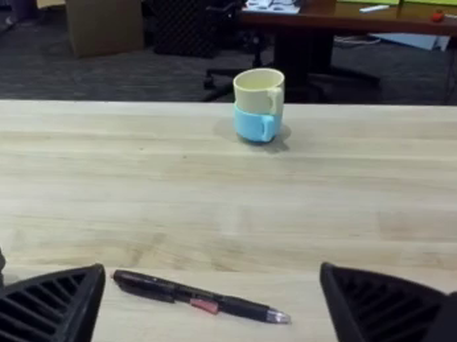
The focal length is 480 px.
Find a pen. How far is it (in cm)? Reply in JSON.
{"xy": [145, 285], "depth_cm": 38.0}
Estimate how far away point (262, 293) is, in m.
0.383
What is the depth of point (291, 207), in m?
0.468
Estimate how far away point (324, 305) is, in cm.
37.4
